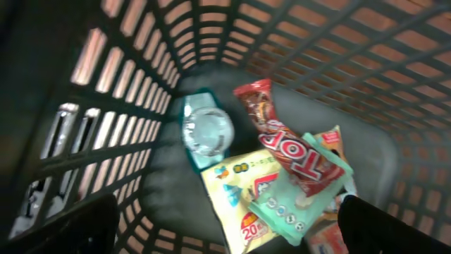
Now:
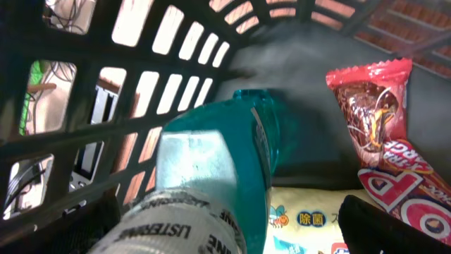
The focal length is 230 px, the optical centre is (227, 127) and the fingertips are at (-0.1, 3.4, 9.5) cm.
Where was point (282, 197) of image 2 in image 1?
[223, 162]
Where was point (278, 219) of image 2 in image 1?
[223, 173]
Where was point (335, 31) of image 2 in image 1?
[235, 67]
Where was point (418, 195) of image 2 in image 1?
[285, 138]
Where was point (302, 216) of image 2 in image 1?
[236, 167]
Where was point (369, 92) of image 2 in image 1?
[255, 95]
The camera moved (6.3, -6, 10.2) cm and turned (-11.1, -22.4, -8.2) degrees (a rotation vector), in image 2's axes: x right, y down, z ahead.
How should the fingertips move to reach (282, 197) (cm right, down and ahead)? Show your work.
Same point in image 1: (223, 162)
Lens distortion: small
Without the rotation = (223, 162) rotated by (11.1, 22.4, 8.2) degrees = (315, 123)
Shift in y = 123 − 197 = -74 px
Pixels from centre = 123 − 127 = -4 px
Depth = (focal length × move down − pixels from centre × move ahead) ÷ shift = (230 × (-6) − (-4) × 10.2) ÷ (-74) = (-1380 − (-40.8)) ÷ (-74) = -1339.2 ÷ (-74) = 18.1 cm
Right of the camera = (x − centre x) × depth ÷ focal length = (282 − 227) × 18.1 ÷ 230 = 4.3 cm
Down from the camera = (y − centre y) × depth ÷ focal length = (197 − 127) × 18.1 ÷ 230 = 5.5 cm
From the fingertips = (right, down, depth) − fingertips = (4.3, 5.5, 18.1) − (-0.1, 3.4, 9.5) = (4.4, 2.1, 8.6) cm
Would the fingertips close on that exact spot? no
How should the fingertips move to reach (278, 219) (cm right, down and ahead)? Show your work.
Same point in image 1: (223, 173)
Lens distortion: small
Without the rotation = (223, 173) rotated by (11.1, 22.4, 8.2) degrees = (312, 135)
Shift in y = 135 − 219 = -84 px
Pixels from centre = 135 − 127 = 8 px
Depth = (focal length × move down − pixels from centre × move ahead) ÷ shift = (230 × (-6) − 8 × 10.2) ÷ (-84) = (-1380 − 81.6) ÷ (-84) = -1461.6 ÷ (-84) = 17.4 cm
Right of the camera = (x − centre x) × depth ÷ focal length = (278 − 227) × 17.4 ÷ 230 = 3.9 cm
Down from the camera = (y − centre y) × depth ÷ focal length = (219 − 127) × 17.4 ÷ 230 = 7.0 cm
From the fingertips = (right, down, depth) − fingertips = (3.9, 7.0, 17.4) − (-0.1, 3.4, 9.5) = (4.0, 3.6, 7.9) cm
Would the fingertips close on that exact spot? no
